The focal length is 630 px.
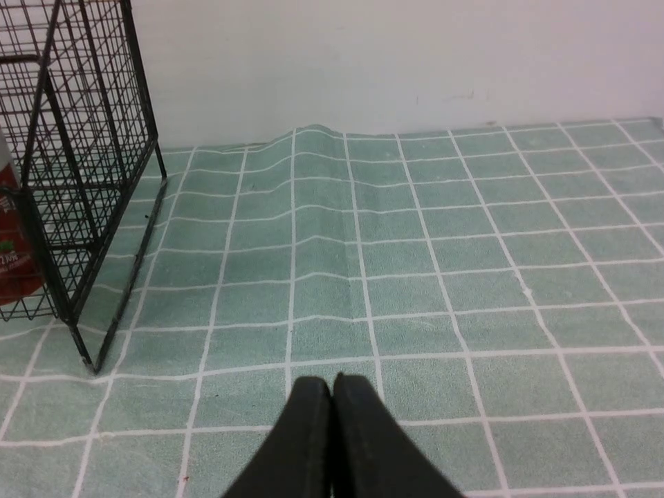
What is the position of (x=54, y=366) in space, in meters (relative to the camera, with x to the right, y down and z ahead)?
(-0.155, 0.066, 0.345)

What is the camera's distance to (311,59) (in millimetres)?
547

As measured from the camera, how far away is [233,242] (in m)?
0.449

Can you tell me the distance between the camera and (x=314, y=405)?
0.330ft

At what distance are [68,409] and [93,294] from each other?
0.097m

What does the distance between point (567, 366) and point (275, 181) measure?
0.274 metres

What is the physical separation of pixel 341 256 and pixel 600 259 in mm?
169

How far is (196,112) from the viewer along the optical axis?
567mm

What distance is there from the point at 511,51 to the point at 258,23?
0.726 feet

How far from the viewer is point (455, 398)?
32.2cm

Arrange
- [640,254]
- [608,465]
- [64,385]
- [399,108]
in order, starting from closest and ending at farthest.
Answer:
[608,465] → [64,385] → [640,254] → [399,108]

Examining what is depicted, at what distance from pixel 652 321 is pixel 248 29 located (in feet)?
1.225

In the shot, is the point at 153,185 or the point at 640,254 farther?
the point at 153,185

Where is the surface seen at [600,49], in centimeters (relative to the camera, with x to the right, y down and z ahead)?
(23.4, -17.5, 56.6)

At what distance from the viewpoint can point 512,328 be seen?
0.366m

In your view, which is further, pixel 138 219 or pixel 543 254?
pixel 138 219

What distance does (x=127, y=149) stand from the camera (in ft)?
1.574

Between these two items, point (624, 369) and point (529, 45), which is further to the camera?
point (529, 45)

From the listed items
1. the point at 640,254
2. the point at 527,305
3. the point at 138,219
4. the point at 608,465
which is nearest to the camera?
the point at 608,465

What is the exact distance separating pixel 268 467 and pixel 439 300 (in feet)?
1.034

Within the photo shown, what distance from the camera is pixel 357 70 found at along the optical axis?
557mm

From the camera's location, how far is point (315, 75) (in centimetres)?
55.7

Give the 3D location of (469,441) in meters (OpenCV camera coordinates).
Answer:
(0.065, 0.091, 0.300)
